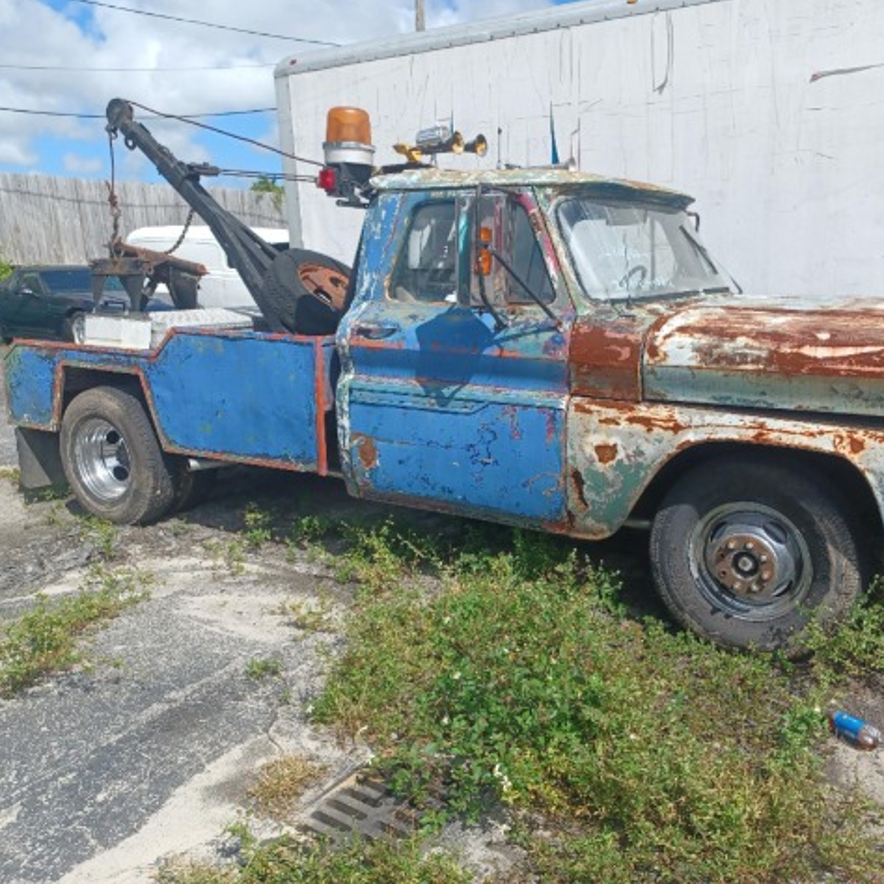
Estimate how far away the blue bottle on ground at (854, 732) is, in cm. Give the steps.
Edge pixels: (829, 715), (878, 744)
Physical size ≈ 20.7 cm
Apparent size = √((878 − 829)² + (744 − 715)²) = 57 px
Focal length ≈ 920 px
Distance from the camera = focal length × physical size ÷ apparent size = 920 × 20.7 ÷ 57 = 334.1 cm
